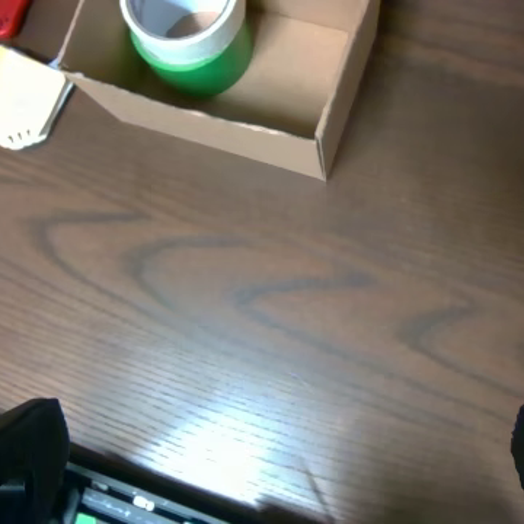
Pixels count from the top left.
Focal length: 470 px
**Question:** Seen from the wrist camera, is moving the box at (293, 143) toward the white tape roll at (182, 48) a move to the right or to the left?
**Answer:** left

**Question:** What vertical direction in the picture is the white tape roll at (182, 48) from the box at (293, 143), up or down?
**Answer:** up

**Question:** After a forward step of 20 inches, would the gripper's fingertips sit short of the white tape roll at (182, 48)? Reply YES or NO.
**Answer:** NO

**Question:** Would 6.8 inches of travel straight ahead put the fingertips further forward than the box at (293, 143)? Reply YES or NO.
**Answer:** NO

